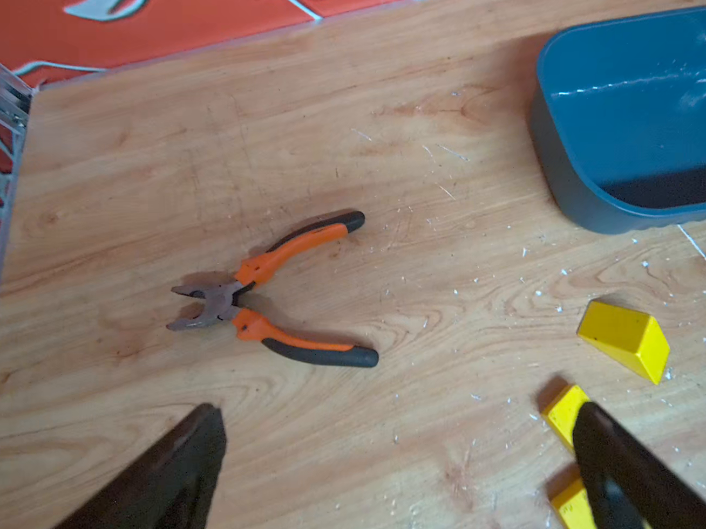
Q: What forward distance along the gripper's pointing direction separates the fingertips from the yellow block at x=626, y=336?
a. 0.120 m
b. 0.065 m
A: a
Q: Tell me which way, left or right, the TCP should go for the yellow block at x=626, y=336.
a. left
b. right
A: b
